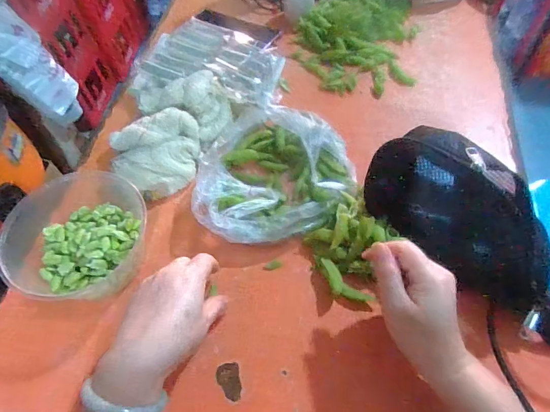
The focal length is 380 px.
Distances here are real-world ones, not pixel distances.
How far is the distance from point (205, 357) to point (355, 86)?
43.7 centimetres

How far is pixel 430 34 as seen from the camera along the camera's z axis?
0.650m

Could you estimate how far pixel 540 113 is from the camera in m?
1.787

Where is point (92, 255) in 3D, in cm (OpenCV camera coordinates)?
(-19.4, 5.3, 40.4)

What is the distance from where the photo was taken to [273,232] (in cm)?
43.0

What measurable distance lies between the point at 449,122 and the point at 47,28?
4.484 feet

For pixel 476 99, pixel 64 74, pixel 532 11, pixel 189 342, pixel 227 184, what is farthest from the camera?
pixel 532 11

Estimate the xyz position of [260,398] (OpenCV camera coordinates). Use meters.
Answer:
(-0.014, 0.185, 0.367)

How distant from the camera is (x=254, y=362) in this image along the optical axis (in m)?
0.380

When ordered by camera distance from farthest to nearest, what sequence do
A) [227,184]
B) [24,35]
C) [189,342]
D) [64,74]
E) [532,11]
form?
[532,11] → [64,74] → [24,35] → [227,184] → [189,342]

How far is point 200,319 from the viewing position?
33.5 cm

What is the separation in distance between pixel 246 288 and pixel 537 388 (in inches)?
11.81

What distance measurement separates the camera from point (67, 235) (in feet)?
1.399

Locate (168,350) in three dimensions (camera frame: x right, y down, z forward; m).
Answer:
(-0.083, 0.112, 0.295)

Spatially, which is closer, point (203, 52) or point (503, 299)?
point (503, 299)

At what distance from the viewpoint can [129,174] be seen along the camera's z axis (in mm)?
475

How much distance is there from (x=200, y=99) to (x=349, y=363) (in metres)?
0.371

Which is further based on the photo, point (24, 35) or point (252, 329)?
point (24, 35)

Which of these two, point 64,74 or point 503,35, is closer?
point 64,74

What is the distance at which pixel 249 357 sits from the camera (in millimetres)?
382

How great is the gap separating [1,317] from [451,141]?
0.525 meters

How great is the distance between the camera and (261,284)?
424 millimetres

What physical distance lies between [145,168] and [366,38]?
16.44 inches
